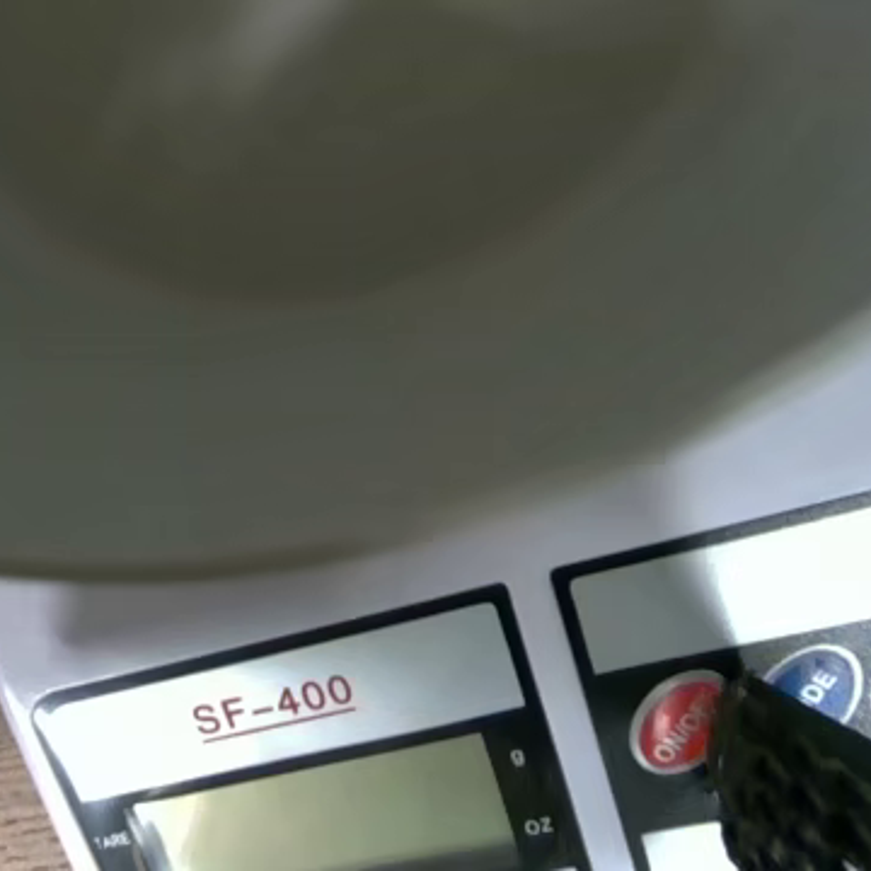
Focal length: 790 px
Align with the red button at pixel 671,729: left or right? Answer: Right for the red button at pixel 671,729.
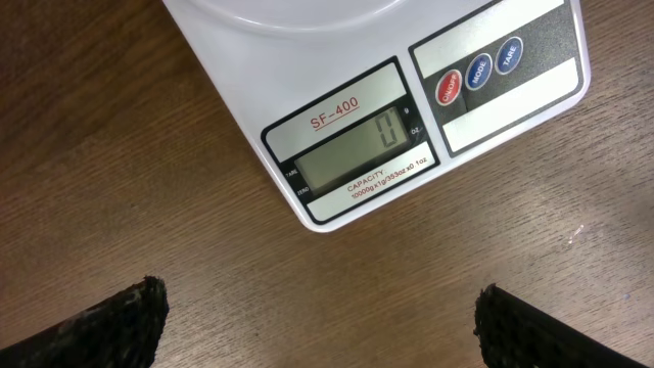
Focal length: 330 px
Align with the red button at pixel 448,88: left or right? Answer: Right for the red button at pixel 448,88.
